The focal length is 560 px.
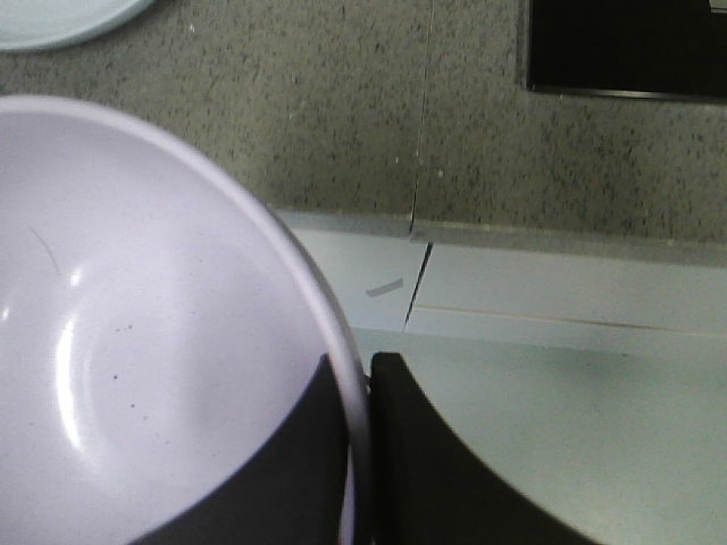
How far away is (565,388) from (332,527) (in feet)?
3.73

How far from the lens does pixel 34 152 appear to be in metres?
0.13

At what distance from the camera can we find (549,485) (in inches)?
41.60

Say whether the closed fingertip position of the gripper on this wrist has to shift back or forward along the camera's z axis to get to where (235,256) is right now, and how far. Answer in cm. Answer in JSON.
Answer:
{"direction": "forward", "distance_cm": 2.3}

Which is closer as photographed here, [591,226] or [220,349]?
[220,349]

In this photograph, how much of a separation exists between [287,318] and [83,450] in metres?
0.07

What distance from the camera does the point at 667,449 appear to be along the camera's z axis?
3.515ft

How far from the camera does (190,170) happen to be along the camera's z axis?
0.13m

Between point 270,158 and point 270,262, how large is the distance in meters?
0.22

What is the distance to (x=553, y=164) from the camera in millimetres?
347

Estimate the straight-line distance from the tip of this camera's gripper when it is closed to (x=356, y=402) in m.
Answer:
0.02

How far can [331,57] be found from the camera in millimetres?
368

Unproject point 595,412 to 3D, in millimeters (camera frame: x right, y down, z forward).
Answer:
(446, 304, 1090)

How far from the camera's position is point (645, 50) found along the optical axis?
36.3cm

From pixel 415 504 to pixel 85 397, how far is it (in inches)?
5.08

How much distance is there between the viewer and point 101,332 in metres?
0.16

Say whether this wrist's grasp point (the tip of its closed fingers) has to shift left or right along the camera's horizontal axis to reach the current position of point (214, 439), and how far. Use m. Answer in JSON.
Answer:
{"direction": "left", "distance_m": 0.040}

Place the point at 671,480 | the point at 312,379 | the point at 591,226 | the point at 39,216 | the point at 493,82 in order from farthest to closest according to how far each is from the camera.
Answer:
the point at 671,480
the point at 493,82
the point at 591,226
the point at 39,216
the point at 312,379

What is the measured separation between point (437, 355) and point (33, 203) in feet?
3.37

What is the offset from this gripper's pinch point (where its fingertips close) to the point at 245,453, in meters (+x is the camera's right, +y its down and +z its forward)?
(-0.031, 0.023, 0.029)

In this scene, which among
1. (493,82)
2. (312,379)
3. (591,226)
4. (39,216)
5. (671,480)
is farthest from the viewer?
(671,480)

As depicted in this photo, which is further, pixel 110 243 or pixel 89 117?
pixel 110 243

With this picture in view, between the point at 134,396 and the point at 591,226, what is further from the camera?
the point at 591,226

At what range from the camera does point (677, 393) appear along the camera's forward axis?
109.9 centimetres

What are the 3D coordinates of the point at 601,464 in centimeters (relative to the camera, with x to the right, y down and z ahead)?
(44.5, 39.4, 106.3)

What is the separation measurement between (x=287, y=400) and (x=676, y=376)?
1165mm

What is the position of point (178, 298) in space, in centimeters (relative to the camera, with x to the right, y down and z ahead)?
(-5.0, 1.2, 15.5)
